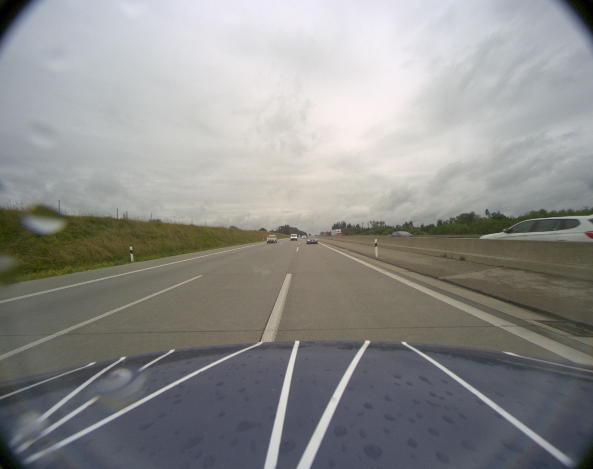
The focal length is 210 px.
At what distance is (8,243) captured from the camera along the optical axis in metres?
11.9

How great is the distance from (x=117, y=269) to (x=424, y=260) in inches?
645

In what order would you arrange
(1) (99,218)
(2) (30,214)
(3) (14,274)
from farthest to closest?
(1) (99,218) > (2) (30,214) > (3) (14,274)

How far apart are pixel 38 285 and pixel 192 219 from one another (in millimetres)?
30755

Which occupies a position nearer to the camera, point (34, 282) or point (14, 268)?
point (34, 282)

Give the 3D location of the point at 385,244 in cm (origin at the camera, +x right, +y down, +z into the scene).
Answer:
(700, 59, 1660)

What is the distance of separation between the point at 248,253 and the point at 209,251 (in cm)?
605

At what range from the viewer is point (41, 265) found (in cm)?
1171

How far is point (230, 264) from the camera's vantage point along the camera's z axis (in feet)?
40.8

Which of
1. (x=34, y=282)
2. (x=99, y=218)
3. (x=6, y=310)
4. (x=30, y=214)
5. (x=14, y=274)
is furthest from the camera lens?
(x=99, y=218)

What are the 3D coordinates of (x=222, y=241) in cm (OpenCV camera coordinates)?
(-1421, 87, 3938)

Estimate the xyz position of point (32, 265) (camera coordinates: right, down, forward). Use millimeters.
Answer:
(-14390, 1563, 11282)

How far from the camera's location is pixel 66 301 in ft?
19.3

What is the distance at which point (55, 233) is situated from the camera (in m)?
14.3

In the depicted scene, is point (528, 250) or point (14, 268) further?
point (14, 268)

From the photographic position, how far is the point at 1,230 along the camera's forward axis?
12.2 meters

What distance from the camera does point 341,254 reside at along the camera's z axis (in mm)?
16492

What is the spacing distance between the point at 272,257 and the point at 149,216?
68.7 feet

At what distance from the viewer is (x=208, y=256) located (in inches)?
677

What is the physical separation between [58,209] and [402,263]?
24.9m

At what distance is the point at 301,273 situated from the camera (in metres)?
9.01

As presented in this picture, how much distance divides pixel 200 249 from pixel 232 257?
31.1 ft

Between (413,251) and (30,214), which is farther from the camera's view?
(30,214)
